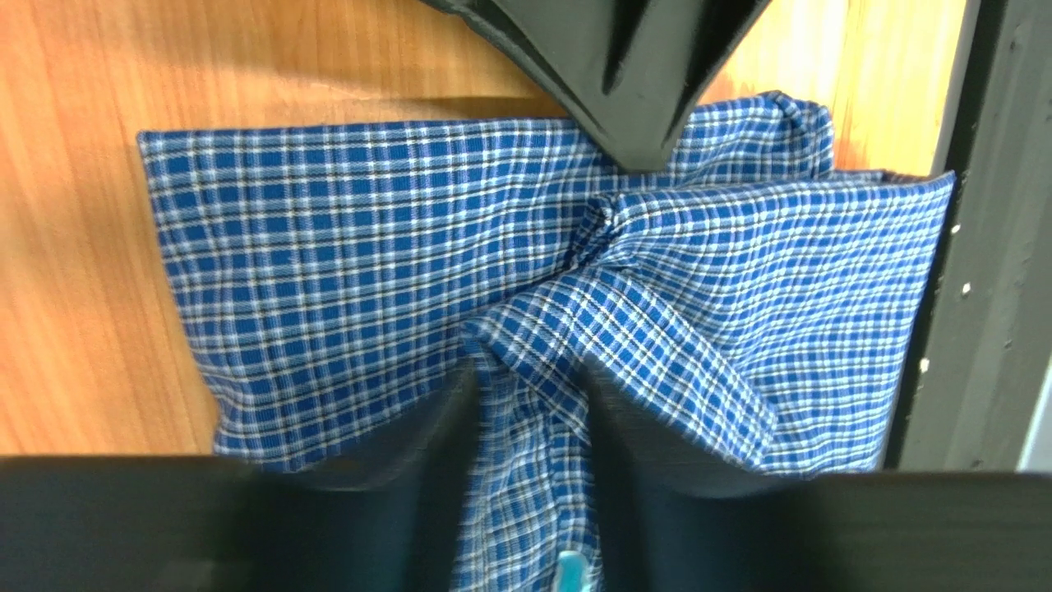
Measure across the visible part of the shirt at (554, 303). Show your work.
Actual size ≈ 12.7 cm
Endpoints: (543, 119), (570, 551)
Apparent size = sqrt((570 - 543)^2 + (551 - 119)^2) = 433 px
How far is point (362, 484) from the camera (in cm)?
6.1
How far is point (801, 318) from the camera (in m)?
0.185
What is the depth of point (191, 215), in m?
0.115
